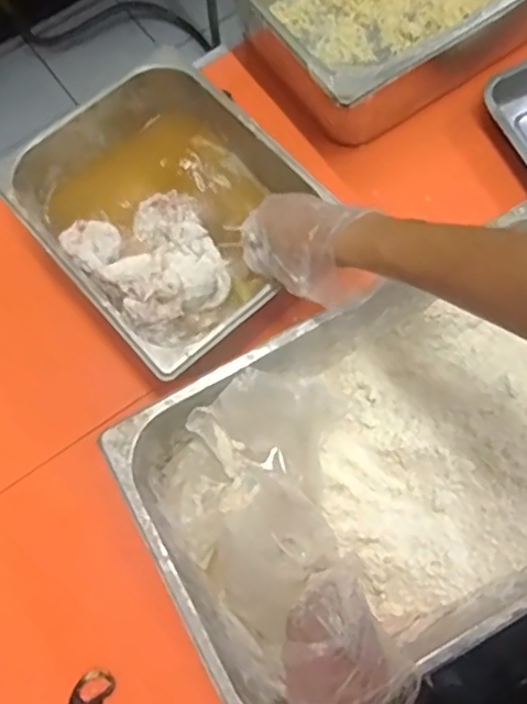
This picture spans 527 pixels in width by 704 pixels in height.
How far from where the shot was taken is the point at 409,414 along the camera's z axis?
74.4cm

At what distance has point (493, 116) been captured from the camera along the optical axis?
2.829 feet

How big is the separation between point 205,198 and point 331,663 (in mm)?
526

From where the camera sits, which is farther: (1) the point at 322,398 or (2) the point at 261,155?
(2) the point at 261,155

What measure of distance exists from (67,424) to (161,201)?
291mm

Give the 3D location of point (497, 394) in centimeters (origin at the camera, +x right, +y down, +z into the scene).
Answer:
(26.1, 4.8, 72.0)

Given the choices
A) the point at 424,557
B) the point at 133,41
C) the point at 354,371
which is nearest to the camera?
the point at 424,557

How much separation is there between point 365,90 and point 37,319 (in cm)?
48.3

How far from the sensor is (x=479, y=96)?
87.2 cm

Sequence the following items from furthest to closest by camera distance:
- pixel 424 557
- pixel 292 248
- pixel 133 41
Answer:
pixel 133 41 → pixel 424 557 → pixel 292 248

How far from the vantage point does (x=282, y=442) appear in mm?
648

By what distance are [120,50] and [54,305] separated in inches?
63.58

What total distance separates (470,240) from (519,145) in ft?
1.535

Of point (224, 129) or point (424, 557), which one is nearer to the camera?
point (424, 557)

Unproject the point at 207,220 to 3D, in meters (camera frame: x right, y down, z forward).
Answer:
(-0.065, -0.154, 0.788)

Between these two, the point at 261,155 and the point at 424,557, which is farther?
the point at 261,155

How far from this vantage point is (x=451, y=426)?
2.352 ft

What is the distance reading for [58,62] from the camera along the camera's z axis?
7.060ft

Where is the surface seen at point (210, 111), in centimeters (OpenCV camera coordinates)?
(-6.3, -29.2, 82.0)

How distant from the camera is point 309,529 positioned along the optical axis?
629mm

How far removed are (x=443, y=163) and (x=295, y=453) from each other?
1.497 feet

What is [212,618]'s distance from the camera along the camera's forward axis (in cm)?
60.3

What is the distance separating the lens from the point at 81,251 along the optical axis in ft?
2.530
